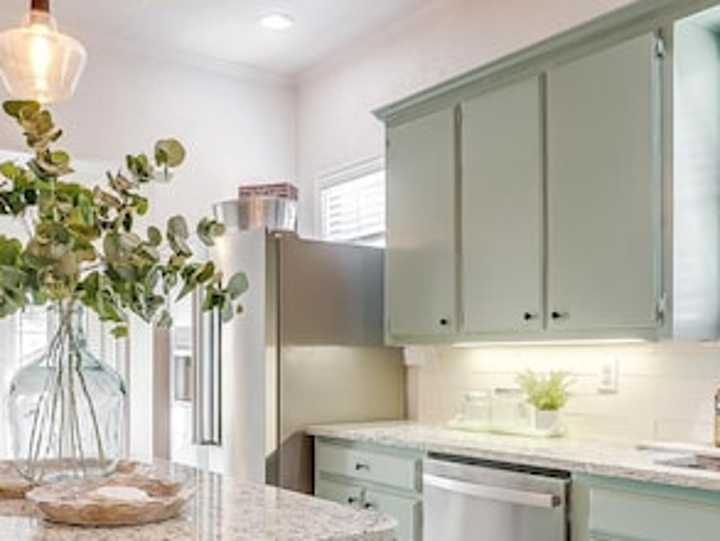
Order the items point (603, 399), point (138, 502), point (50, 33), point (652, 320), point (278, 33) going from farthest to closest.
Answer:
1. point (278, 33)
2. point (603, 399)
3. point (652, 320)
4. point (50, 33)
5. point (138, 502)

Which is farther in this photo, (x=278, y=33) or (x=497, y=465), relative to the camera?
(x=278, y=33)

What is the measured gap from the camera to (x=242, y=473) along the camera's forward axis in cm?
344

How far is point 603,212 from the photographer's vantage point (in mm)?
2749

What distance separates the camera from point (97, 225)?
1.39m

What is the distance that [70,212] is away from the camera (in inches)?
53.5

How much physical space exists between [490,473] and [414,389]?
4.10ft

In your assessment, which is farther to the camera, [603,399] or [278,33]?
[278,33]

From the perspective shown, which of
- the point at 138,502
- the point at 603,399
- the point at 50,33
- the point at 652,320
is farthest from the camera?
the point at 603,399

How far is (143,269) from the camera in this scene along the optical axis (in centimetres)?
142

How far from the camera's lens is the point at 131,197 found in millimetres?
1452

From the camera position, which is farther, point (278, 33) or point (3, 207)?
point (278, 33)

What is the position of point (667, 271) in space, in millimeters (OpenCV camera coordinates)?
(984, 17, 2586)

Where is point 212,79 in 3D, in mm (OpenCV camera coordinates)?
(-857, -1072, 4492)

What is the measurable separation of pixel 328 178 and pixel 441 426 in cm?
168

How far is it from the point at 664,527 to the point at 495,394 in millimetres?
1152

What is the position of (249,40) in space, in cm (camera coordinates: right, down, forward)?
(-60, -120, 422)

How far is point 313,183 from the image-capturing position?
4631mm

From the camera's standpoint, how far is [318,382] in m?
3.54

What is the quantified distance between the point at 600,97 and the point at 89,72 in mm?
2572

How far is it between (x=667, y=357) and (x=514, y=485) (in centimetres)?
78

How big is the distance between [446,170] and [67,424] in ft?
7.26

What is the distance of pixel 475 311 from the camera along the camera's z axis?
126 inches
